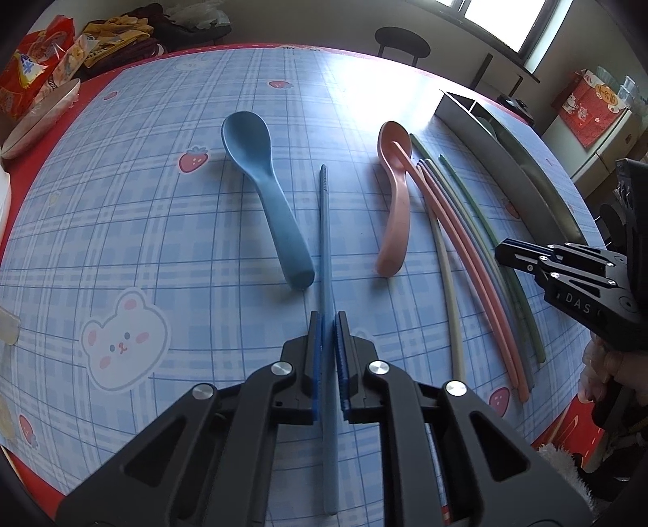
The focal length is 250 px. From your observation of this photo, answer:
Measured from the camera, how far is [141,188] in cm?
14.5

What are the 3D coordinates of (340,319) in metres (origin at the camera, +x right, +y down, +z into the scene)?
(0.008, 0.027, 0.111)

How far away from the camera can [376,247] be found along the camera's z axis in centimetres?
15.8

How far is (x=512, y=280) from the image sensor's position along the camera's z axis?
169 millimetres

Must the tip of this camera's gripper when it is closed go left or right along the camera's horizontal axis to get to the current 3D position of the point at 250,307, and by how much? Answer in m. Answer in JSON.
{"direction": "left", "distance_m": 0.038}

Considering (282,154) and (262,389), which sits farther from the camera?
(282,154)

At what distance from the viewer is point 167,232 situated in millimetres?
134

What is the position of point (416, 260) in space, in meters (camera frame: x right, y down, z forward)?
(0.062, 0.000, 0.160)

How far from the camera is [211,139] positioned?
178 millimetres

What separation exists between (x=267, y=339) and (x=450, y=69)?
1.568 metres

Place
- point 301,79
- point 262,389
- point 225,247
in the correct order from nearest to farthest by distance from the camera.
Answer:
point 262,389 → point 225,247 → point 301,79

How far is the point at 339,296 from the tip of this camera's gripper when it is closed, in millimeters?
19

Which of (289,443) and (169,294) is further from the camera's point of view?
(169,294)

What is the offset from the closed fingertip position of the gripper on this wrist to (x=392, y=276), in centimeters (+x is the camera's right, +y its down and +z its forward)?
(4.3, -2.5, 2.0)

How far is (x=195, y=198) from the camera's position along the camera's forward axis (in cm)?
14.9

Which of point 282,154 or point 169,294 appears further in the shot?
point 282,154

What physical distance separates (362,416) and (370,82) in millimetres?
386

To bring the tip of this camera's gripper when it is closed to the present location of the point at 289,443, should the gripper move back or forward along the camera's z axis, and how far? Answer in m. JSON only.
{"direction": "back", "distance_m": 0.033}

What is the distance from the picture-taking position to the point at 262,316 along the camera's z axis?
0.125 meters

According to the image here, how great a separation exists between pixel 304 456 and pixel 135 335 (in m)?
0.110

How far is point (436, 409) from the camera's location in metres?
0.062

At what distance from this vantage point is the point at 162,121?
7.15 inches

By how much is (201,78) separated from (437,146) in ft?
1.007

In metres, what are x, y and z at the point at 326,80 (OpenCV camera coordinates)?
(0.003, -0.238, 0.268)

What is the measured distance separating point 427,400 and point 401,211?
0.376 feet

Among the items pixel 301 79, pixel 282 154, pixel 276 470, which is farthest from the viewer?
pixel 301 79

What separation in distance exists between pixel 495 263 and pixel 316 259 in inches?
5.85
